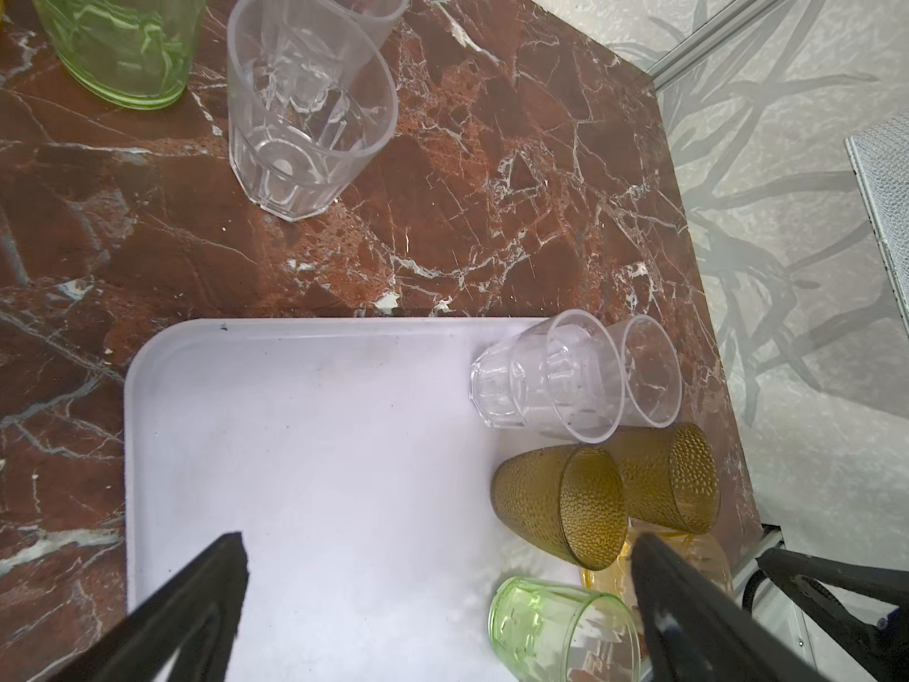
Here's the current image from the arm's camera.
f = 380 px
Query: If a divider were set up midway between the marble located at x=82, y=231 and the amber tumbler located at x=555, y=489, which compartment would the marble end up in, from the camera's view: left or right?
Result: Left
Query: In a horizontally flipped copy of this photo, is the marble to the left or right of the amber tumbler?
Result: Right
Query: Scanning upward from the bottom edge of the image, which of the amber tumbler or the marble do you hit first?
Result: The amber tumbler
